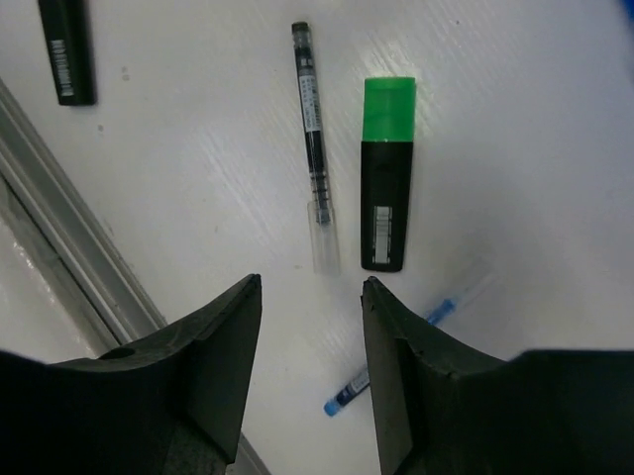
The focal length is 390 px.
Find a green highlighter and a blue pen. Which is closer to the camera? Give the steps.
Green highlighter: at (386, 188), depth ≈ 20.8 cm
Blue pen: at (358, 383), depth ≈ 24.7 cm
Compare the depths: 20.8 < 24.7
Answer: green highlighter
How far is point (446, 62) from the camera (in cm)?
20.1
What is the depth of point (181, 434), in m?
0.07
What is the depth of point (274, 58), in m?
0.22
